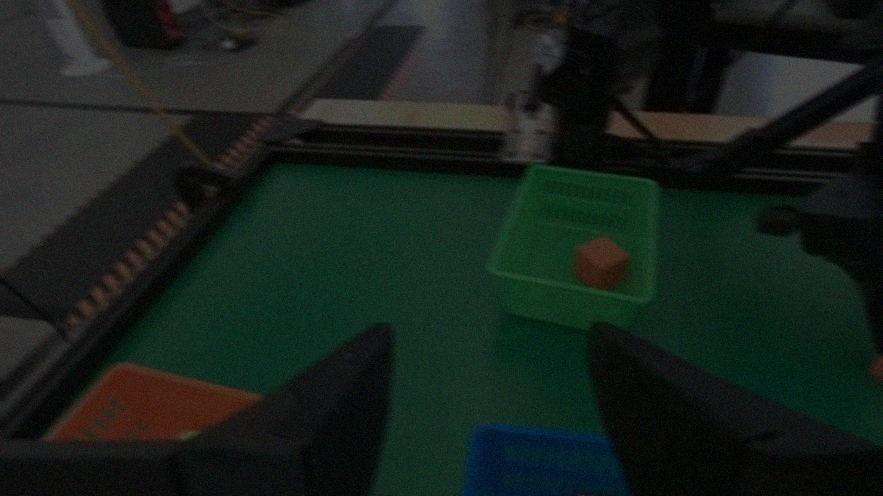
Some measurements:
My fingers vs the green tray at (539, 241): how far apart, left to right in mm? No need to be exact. 73 millimeters right, roughly.
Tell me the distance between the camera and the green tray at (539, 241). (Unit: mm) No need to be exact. It's about 440 millimeters away.
